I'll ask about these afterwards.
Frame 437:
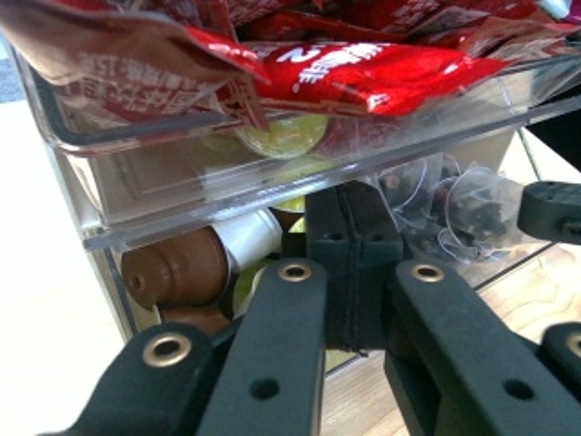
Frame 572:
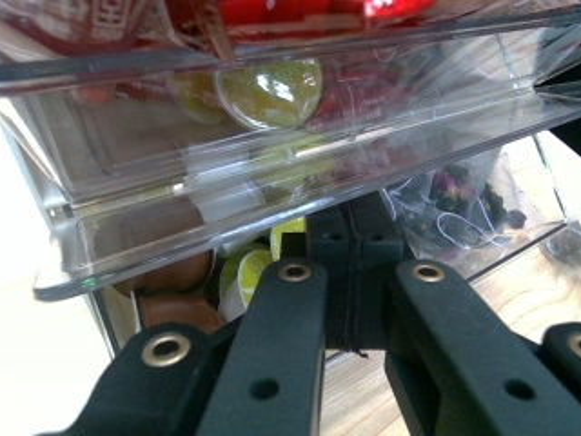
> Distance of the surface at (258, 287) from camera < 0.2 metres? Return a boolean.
true
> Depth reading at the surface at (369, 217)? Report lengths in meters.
0.097
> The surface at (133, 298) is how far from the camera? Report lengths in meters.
0.159
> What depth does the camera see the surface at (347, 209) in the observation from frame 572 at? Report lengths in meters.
0.101
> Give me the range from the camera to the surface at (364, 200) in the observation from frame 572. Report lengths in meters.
0.108
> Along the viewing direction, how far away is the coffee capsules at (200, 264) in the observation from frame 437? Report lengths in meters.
0.189
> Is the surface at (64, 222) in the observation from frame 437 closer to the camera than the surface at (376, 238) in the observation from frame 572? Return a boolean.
false
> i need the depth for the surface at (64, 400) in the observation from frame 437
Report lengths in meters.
0.221
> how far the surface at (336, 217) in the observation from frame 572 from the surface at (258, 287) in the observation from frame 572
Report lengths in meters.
0.031
